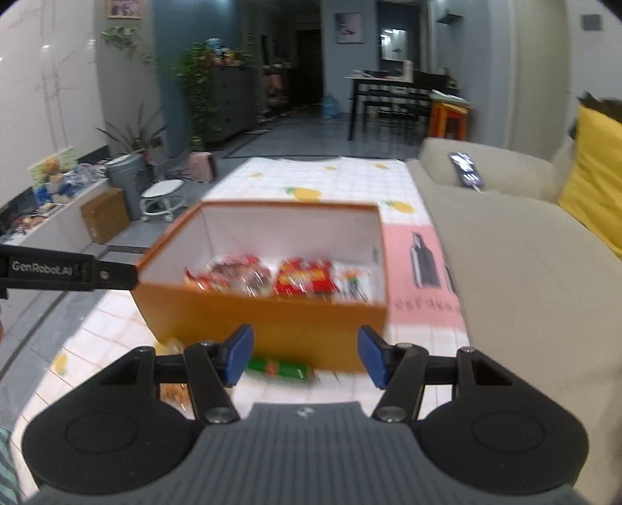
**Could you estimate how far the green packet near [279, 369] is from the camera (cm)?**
Approx. 30.2 cm

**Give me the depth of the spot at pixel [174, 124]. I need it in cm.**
Approx. 243.4 cm

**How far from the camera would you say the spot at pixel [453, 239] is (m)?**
Approx. 0.545 m

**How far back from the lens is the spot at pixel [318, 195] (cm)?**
Approx. 72.3 cm

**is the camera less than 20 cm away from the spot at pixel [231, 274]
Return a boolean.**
False

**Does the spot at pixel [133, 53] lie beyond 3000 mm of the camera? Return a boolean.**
False

